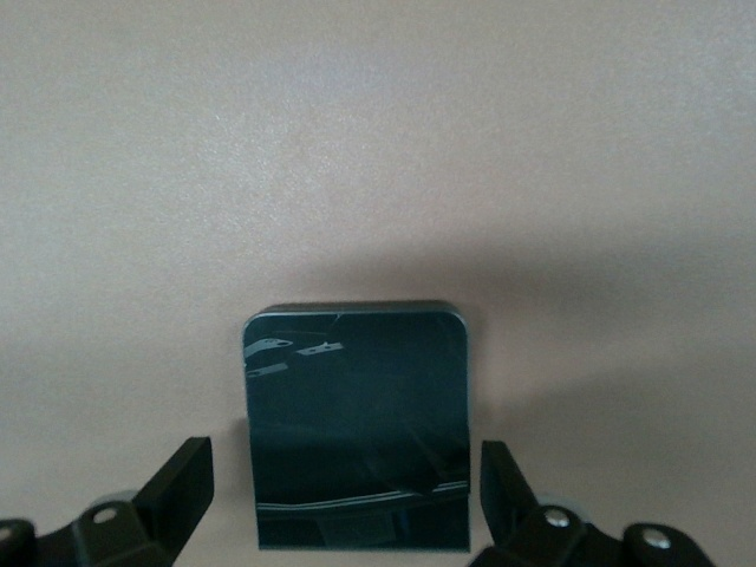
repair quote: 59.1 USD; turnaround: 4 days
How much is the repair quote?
59.1 USD
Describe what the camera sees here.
A dark, glossy, phone-like object with rounded top corners is on a plain pale surface, between two black gripper fingers. Its shiny face shows reflections, and soft shadows fall on the surface around it.
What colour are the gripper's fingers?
Black
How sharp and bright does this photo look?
Slightly soft and grainy, with dim, uneven lighting
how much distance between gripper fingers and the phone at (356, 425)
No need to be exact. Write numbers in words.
one inch
